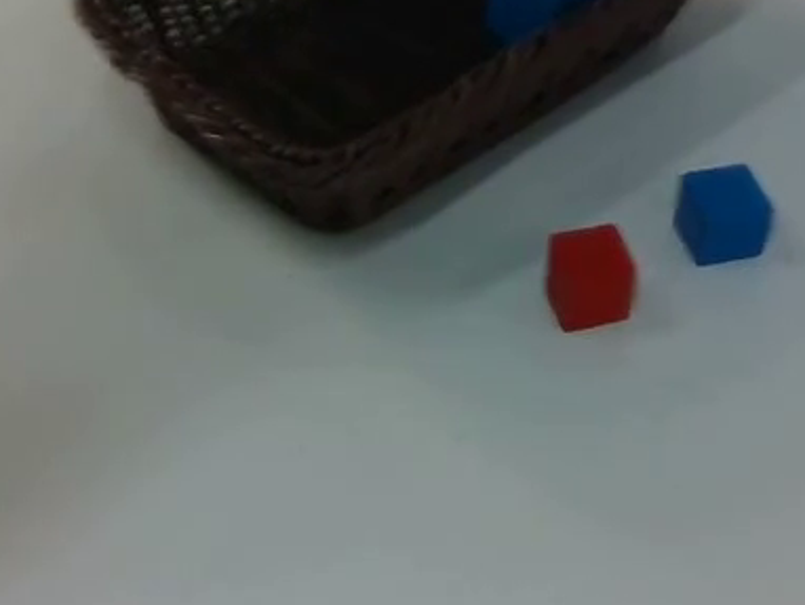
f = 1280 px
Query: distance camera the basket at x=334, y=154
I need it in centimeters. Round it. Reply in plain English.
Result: I'd say 51 cm.
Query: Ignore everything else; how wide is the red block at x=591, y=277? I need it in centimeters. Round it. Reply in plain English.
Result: That'd be about 4 cm.
